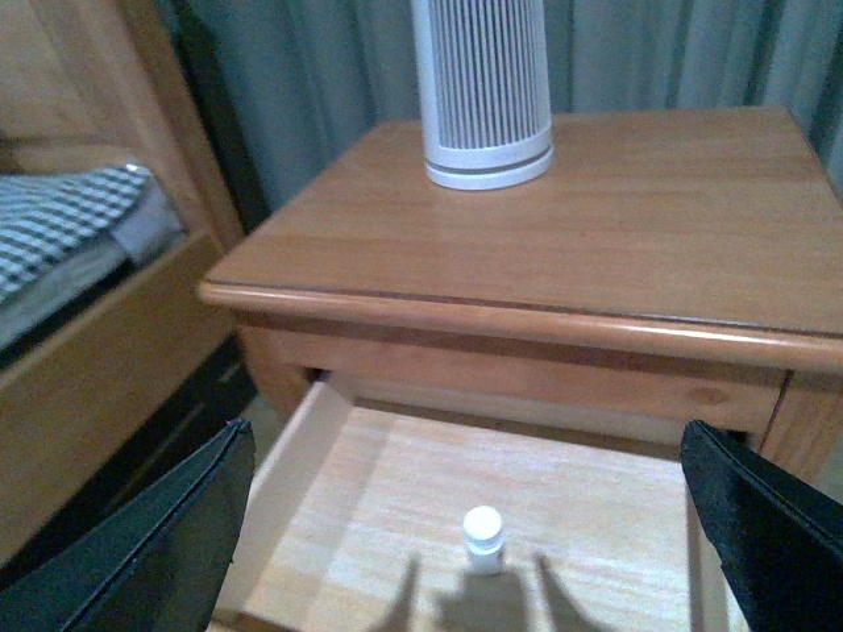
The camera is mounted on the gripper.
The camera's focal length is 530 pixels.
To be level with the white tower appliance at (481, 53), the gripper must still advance 41 centimeters.
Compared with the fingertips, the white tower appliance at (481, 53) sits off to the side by 4 centimeters right.
